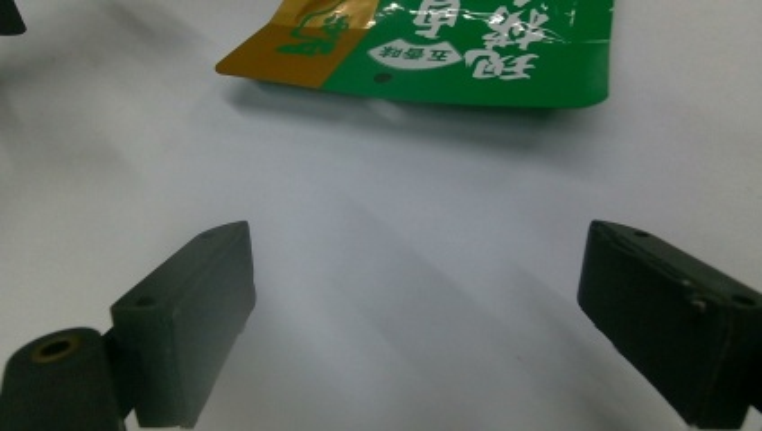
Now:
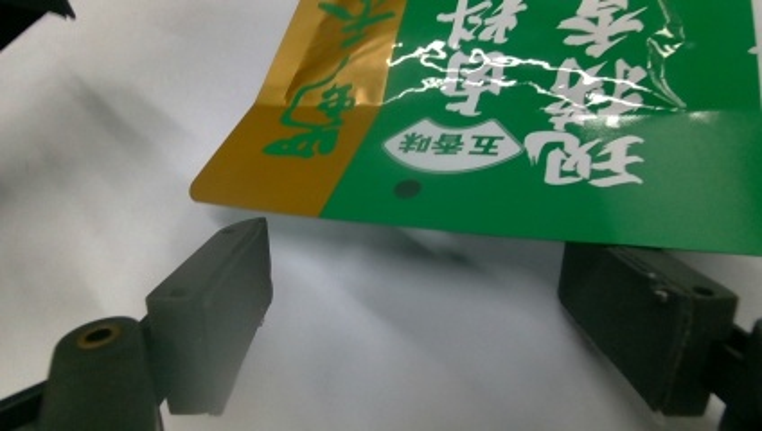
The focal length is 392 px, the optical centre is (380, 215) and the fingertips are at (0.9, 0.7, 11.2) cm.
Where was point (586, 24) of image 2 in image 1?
out of view
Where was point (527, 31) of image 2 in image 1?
out of view
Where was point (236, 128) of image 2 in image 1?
[253, 35]
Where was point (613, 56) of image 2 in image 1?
[530, 6]
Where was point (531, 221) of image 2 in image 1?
[461, 94]
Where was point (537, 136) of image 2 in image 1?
[473, 52]
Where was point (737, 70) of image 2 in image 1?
[601, 20]
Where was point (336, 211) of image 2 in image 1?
[332, 87]
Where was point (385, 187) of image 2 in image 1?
[367, 76]
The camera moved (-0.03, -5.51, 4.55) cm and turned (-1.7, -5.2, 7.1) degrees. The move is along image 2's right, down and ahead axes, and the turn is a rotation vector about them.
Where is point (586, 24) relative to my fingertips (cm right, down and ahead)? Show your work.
Match in image 1: out of view, so can't triangulate
Depth by eye ≈ 11.7 cm
Right of the camera = (x - centre x) × depth / focal length = (586 - 380) × 11.7 / 392 = 6.1 cm
Down from the camera = (y - centre y) × depth / focal length = (24 - 215) × 11.7 / 392 = -5.7 cm
From the fingertips = (right, down, depth) - fingertips = (6.1, -5.7, 11.7) - (0.9, 0.7, 11.2) = (5.2, -6.4, 0.5) cm
If I closed now, would that point be between the fingertips? no
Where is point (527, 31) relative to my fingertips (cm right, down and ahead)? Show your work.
Match in image 1: out of view, so can't triangulate
Depth by eye ≈ 12.4 cm
Right of the camera = (x - centre x) × depth / focal length = (527 - 380) × 12.4 / 392 = 4.6 cm
Down from the camera = (y - centre y) × depth / focal length = (31 - 215) × 12.4 / 392 = -5.8 cm
From the fingertips = (right, down, depth) - fingertips = (4.6, -5.8, 12.4) - (0.9, 0.7, 11.2) = (3.7, -6.5, 1.2) cm
If I closed now, would that point be between the fingertips? no
